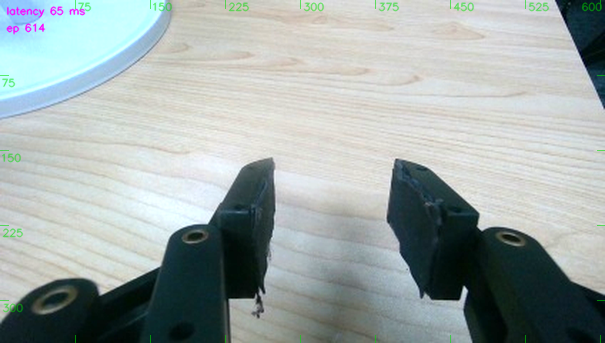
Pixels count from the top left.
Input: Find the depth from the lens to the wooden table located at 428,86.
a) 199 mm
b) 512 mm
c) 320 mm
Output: a
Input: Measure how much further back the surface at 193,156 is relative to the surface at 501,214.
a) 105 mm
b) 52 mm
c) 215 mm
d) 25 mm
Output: d
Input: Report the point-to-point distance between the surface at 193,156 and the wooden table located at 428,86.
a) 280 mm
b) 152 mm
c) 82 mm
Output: b
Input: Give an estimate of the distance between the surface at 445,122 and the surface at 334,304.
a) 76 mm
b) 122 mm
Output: b
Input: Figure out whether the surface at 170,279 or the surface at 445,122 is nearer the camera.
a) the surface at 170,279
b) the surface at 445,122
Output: a
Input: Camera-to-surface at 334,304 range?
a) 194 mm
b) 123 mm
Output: b
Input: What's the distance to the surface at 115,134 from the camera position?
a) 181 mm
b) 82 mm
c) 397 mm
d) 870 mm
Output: a
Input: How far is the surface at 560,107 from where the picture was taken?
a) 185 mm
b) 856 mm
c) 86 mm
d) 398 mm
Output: a
